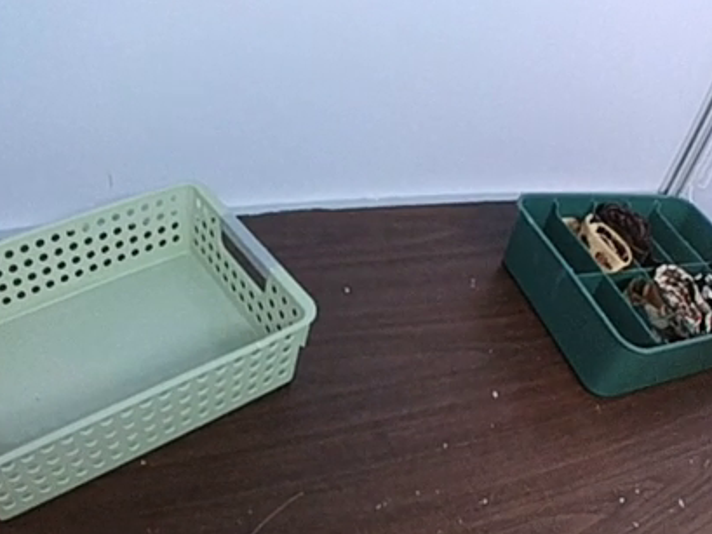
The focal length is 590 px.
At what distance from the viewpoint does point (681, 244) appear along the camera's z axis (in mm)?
663

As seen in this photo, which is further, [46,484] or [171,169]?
[171,169]

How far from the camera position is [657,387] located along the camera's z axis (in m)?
0.55

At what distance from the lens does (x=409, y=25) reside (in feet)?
1.97

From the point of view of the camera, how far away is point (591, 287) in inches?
22.49

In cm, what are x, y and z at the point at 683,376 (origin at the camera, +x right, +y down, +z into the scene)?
(36.1, 11.9, 56.9)

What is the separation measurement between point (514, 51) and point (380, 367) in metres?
0.42

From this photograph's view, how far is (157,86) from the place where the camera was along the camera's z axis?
553 mm

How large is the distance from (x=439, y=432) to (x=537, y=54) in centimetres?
47.8

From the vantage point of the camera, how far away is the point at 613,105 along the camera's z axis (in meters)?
0.77

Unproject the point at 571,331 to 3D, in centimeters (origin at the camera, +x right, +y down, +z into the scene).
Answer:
(21.3, 6.3, 54.8)

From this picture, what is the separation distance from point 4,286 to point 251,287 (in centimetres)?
22.7

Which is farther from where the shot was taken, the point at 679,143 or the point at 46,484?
the point at 679,143

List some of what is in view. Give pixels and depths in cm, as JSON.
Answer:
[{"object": "tray", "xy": [603, 359], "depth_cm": 50.7}]

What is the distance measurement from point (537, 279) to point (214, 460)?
14.75 inches

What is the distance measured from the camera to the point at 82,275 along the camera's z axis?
511 millimetres

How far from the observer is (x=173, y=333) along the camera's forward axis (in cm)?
50.1

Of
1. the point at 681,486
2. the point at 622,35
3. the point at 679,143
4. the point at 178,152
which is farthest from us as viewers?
the point at 679,143
